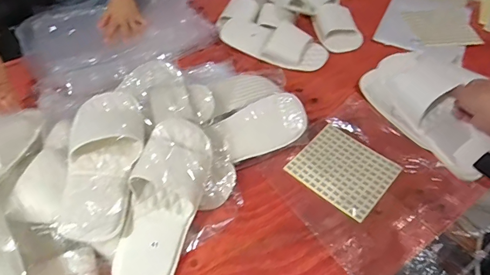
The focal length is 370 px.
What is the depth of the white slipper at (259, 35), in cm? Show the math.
Edges: (220, 30), (327, 61)
Actual size across the line of sight ≈ 28.0 cm
Size in pixels = sqrt((327 - 220)^2 + (61 - 30)^2) = 111 px
Distance = focal length * actual size / size in pixels = 370 * 28.0 / 111 = 93.3 cm
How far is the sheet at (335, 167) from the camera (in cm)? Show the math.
Edges: (307, 144), (382, 196)
Actual size across the line of sight ≈ 17.6 cm
Size in pixels = sqrt((382 - 307)^2 + (196 - 144)^2) = 91 px
Distance = focal length * actual size / size in pixels = 370 * 17.6 / 91 = 71.6 cm
